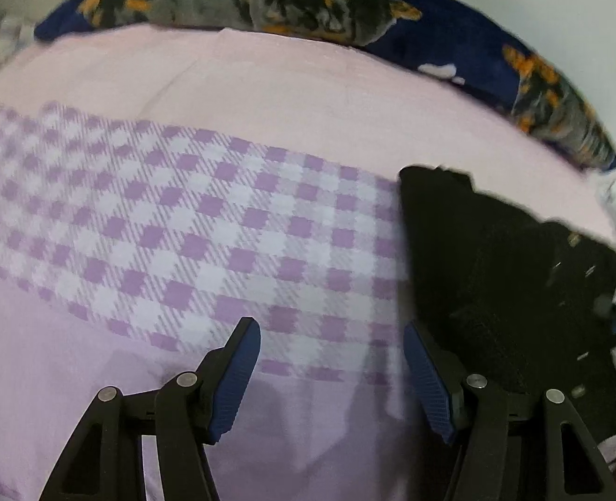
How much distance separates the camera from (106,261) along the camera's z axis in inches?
4.75

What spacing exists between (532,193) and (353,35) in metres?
0.287

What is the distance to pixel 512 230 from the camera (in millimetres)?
137

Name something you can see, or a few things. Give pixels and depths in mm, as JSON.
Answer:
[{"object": "black pants", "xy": [508, 277], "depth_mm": 123}, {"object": "bed sheet", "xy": [189, 221], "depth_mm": 144}]

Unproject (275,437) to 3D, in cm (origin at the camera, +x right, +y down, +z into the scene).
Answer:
(-1.6, 8.1, 10.6)

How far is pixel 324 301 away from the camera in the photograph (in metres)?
0.143

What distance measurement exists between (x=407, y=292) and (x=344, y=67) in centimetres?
24.8

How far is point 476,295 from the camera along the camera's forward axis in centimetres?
12.0

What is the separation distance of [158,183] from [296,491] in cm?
17.4

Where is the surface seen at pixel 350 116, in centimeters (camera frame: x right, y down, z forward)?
(3.4, -11.2, 22.2)

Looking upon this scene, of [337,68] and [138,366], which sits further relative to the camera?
[337,68]

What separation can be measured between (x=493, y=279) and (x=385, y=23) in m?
0.309

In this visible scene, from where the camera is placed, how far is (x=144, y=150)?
157 mm

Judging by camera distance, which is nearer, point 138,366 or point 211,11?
point 138,366

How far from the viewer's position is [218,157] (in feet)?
0.552

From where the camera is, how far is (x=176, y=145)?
16.5 cm

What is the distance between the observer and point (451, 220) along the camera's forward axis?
0.468 ft
